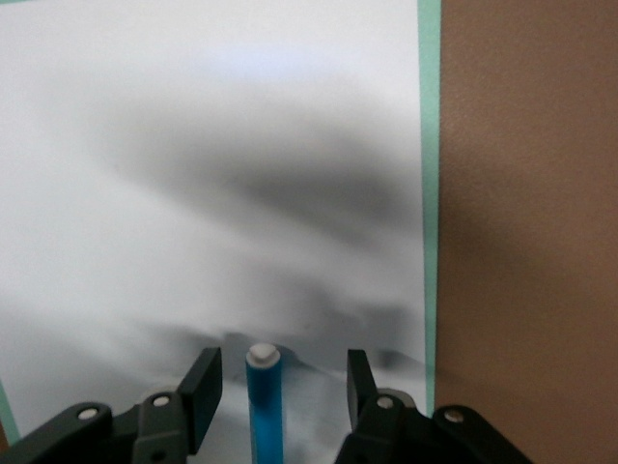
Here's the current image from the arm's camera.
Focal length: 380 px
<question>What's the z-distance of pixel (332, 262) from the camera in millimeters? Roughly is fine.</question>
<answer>Looks like 159 mm.</answer>
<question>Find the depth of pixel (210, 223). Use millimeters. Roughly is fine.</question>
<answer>The depth is 158 mm.</answer>
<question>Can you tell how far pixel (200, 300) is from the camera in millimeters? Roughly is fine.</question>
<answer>168 mm from the camera.</answer>
